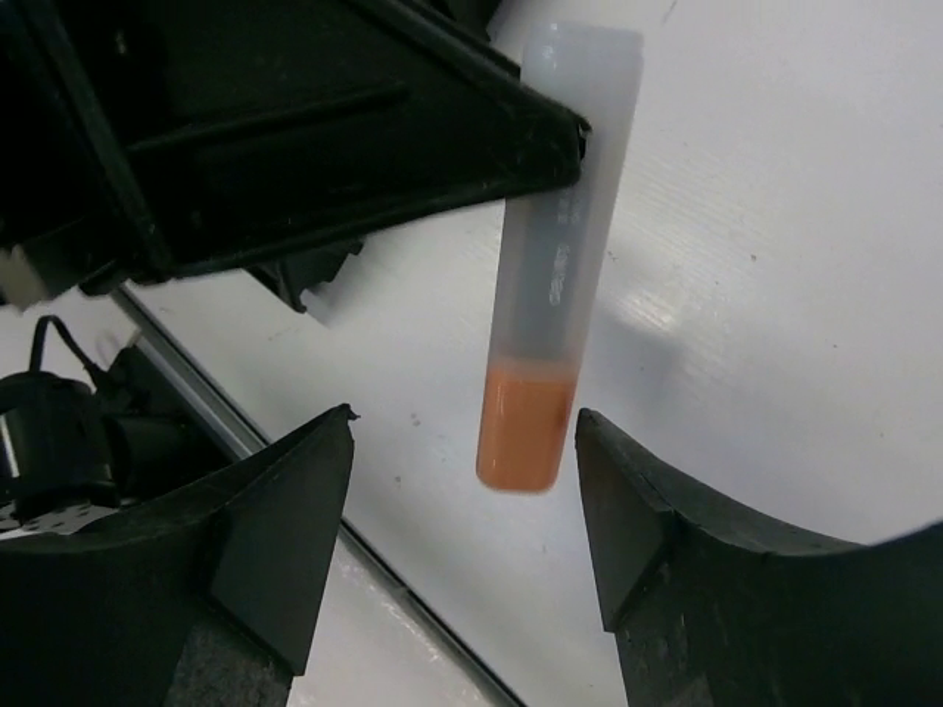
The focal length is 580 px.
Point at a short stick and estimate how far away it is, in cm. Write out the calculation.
Pixel: (551, 265)
Opposite edges: (499, 250), (601, 265)
Apparent size = √((601 - 499)² + (265 - 250)²) = 103 px
True size ≈ 2.3 cm
Distance = focal length · true size / apparent size = 580 · 2.3 / 103 = 13.0 cm
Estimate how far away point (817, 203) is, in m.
0.306
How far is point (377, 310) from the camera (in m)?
0.395
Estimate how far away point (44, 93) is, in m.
0.092
